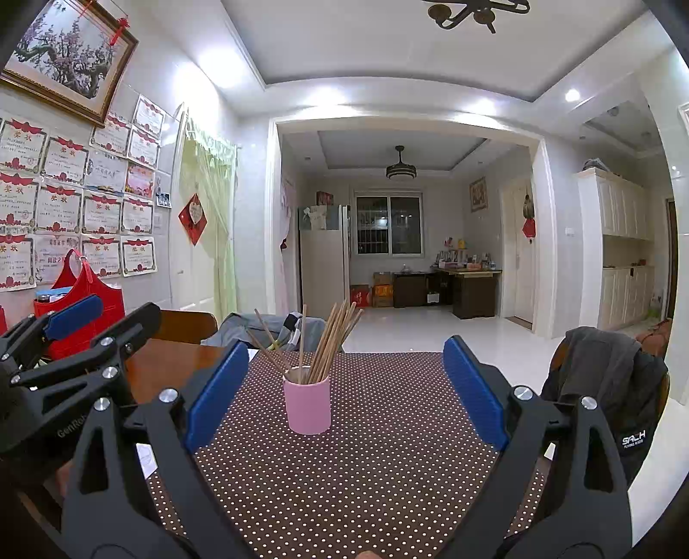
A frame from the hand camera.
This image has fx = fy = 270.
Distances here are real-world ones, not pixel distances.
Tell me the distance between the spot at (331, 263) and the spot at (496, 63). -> around 11.0 ft
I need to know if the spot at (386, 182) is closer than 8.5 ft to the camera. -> no
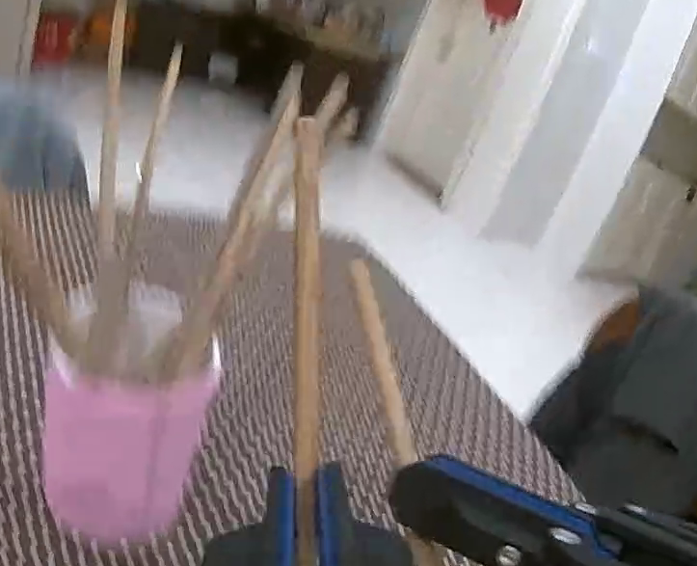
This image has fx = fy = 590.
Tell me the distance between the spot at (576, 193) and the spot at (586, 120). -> around 1.6 ft
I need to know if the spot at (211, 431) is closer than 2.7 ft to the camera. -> yes
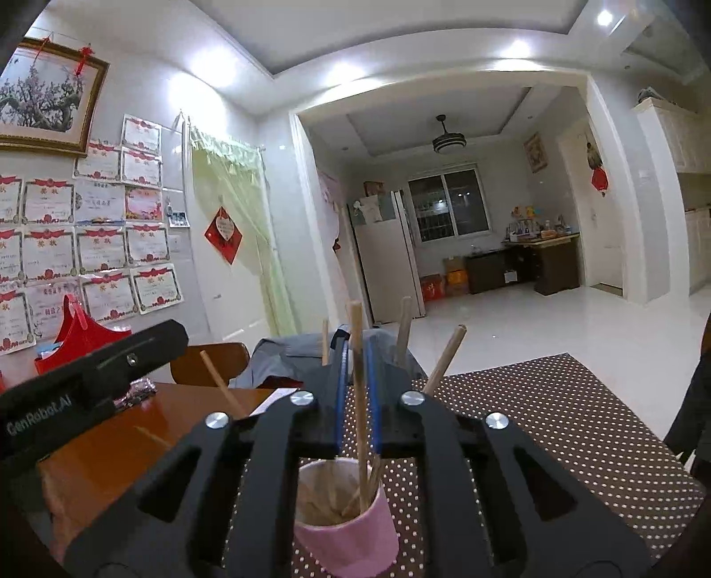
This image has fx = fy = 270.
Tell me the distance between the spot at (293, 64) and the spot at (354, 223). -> around 7.4 ft
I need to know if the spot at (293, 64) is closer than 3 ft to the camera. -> no
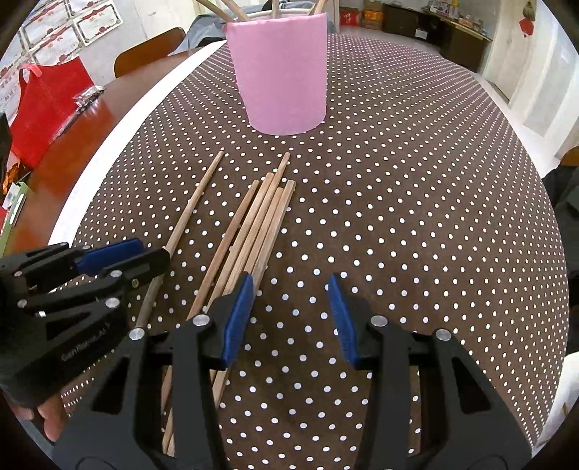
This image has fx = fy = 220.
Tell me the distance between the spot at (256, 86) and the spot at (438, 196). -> around 0.6 ft
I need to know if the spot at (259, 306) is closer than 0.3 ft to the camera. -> no
